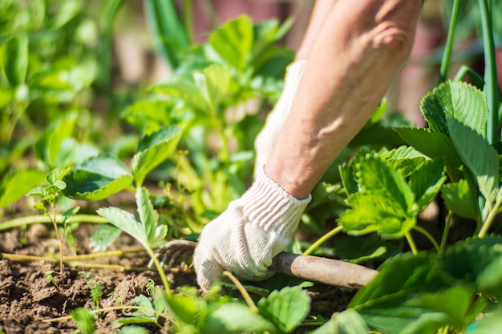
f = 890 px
Q: Give me the depth of the green leaf at (476, 158). I need it in cm. Roughly is fine. Answer in a sentence.
A: The z-distance from the camera to the green leaf at (476, 158) is 100 centimetres.
Q: Are the camera and the green stem at (159, 271) more than 200 centimetres apart? Write 1 for yes and 0 for no.
A: 0
Q: How far is the point at (466, 255) from me, looking through this camera, in cm? Roughly is fine. Answer in a sentence.
A: The distance from the camera to the point at (466, 255) is 90 centimetres.
Q: Compute the depth of the plant stem at (107, 310) in camera coordinates. I need it in cm. Roughly is fine. Answer in a sentence.
A: Along the camera's viewing axis, the plant stem at (107, 310) is 106 centimetres out.
Q: How far is the knitted glove cuff at (273, 207) from where the picture was taken, in cm? Roughly is fine. Answer in a sentence.
A: The knitted glove cuff at (273, 207) lies at roughly 105 centimetres from the camera.
Q: Distance of the white garden glove at (248, 234) relative to the garden hoe at (289, 266), in cm? Roughly is fine. Answer in a sentence.
A: The Euclidean distance from the garden hoe at (289, 266) to the white garden glove at (248, 234) measures 6 centimetres.
Q: Can you tell how far the white garden glove at (248, 234) is from the camera, in cm? Roughly is fine. Answer in a sentence.
A: In this image, the depth of the white garden glove at (248, 234) is roughly 106 centimetres.
Q: Work out how far the garden hoe at (289, 266) is from the camera's viewpoint. I need it in cm. Roughly is fine. Answer in a sentence.
A: Along the camera's viewing axis, the garden hoe at (289, 266) is 105 centimetres out.
